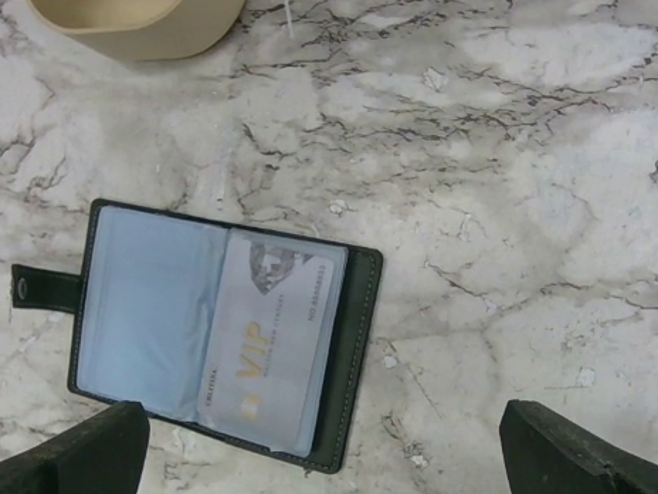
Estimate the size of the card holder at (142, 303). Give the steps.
Physical size ≈ 17.4 cm
Edges: (12, 292), (362, 363)
Size in the image = √((362 - 12)² + (363 - 292)²) = 357 px
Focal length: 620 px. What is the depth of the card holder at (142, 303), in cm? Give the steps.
Distance = focal length · physical size / size in the image = 620 · 17.4 / 357 = 30.2 cm
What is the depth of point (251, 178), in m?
0.293
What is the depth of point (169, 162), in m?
0.307
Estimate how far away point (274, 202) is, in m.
0.290
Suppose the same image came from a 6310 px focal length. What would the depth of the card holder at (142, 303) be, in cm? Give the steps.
Distance = focal length · physical size / size in the image = 6310 · 17.4 / 357 = 307.5 cm
